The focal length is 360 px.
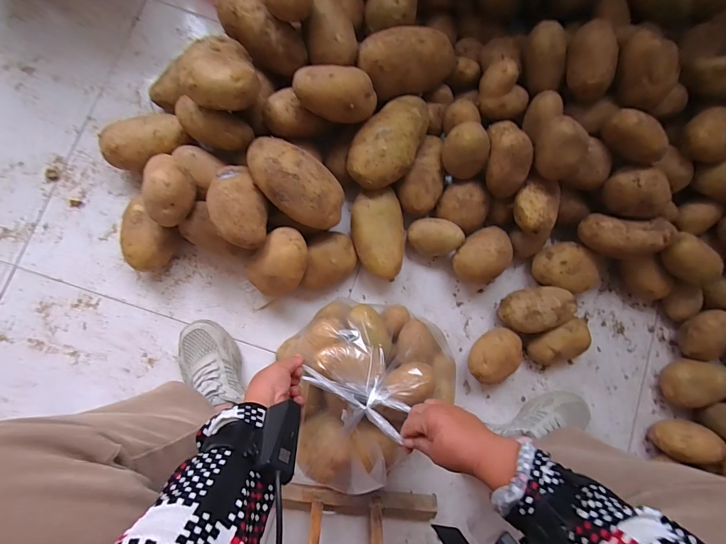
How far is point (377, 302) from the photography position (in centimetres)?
69.8

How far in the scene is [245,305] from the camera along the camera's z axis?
2.224 feet

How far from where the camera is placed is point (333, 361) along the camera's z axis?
1.670 feet

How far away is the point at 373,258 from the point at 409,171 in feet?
0.55

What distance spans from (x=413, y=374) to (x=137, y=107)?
0.75 metres

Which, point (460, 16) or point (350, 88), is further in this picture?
point (460, 16)

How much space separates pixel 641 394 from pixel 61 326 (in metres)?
1.13

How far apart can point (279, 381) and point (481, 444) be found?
0.788ft

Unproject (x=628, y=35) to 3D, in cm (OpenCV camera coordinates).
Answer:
(43.3, -38.5, 58.0)

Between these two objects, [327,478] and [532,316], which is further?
[532,316]

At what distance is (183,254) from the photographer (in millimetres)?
682

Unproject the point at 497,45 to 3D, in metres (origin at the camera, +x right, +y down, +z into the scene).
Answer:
(0.253, -0.428, 0.670)

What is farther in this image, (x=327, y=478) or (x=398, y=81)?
(x=398, y=81)

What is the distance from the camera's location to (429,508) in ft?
2.05

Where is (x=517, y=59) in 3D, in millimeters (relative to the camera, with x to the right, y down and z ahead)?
(284, -390, 652)

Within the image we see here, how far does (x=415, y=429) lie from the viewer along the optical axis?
17.27 inches

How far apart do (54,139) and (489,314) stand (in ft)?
3.01

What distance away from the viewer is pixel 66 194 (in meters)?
0.69

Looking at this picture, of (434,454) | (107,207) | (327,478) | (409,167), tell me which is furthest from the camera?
(107,207)

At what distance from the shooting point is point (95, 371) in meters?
0.65

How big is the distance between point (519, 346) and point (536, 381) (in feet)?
0.35

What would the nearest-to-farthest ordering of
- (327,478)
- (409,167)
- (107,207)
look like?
(327,478)
(409,167)
(107,207)

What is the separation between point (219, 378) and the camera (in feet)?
1.94
